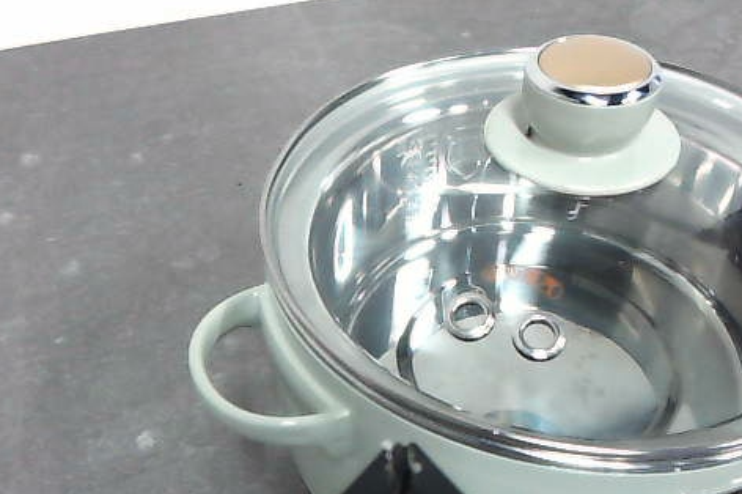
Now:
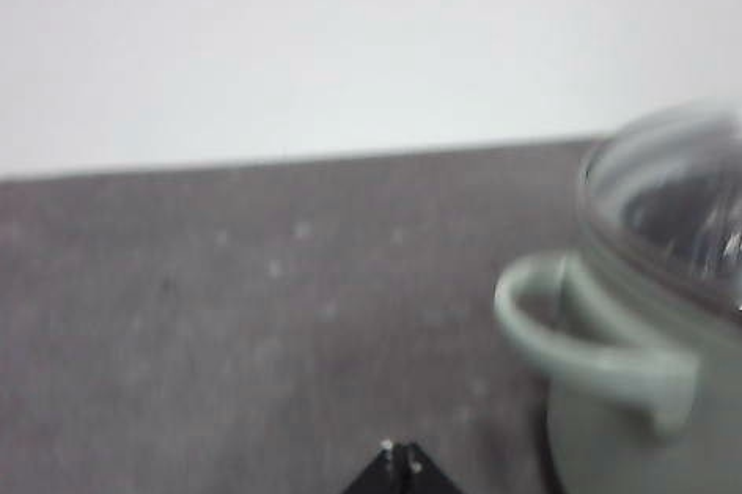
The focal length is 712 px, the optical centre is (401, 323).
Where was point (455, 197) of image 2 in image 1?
[195, 94]
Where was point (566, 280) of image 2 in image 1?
[259, 318]
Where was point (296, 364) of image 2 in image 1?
[45, 339]
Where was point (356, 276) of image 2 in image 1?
[97, 215]
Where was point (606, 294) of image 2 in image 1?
[288, 339]
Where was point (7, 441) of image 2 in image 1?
out of view
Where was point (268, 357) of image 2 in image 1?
[14, 335]
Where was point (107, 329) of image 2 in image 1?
out of view
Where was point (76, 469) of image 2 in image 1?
out of view
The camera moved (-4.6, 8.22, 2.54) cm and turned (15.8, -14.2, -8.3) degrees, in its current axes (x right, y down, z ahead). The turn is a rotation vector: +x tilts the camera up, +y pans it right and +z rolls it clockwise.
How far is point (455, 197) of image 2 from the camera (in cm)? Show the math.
Match in image 1: (195, 94)
Lens distortion: small
With the camera's turn undone = (195, 94) rotated by (-15.8, 14.2, 8.3) degrees = (401, 290)
Shift in y = 290 - 197 = 93 px
Pixels from centre = 290 - 323 = -33 px
Depth = (focal length · move down - pixels from centre · move ahead) / shift = (712 · 8.22 - (-33) · 2.54) / 93 = (5852.64 - (-83.82)) / 93 = 5936.46 / 93 = 63.8 cm
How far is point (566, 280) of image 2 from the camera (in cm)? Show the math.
Match in image 1: (259, 318)
Lens distortion: small
With the camera's turn undone = (259, 318) rotated by (-15.8, 14.2, 8.3) degrees = (424, 509)
Shift in y = 509 - 280 = 229 px
Pixels from centre = 509 - 323 = 186 px
Depth = (focal length · move down - pixels from centre · move ahead) / shift = (712 · 8.22 - 186 · 2.54) / 229 = (5852.64 - 472.44) / 229 = 5380.2 / 229 = 23.5 cm
